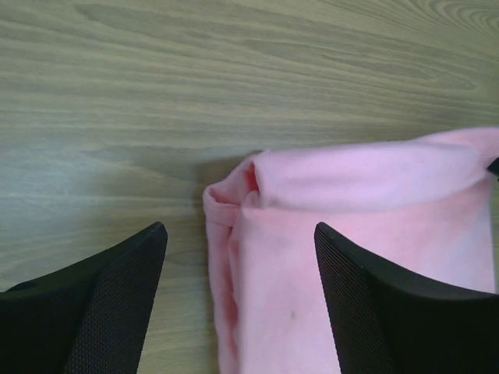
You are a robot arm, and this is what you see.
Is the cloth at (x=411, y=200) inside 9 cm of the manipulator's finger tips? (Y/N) N
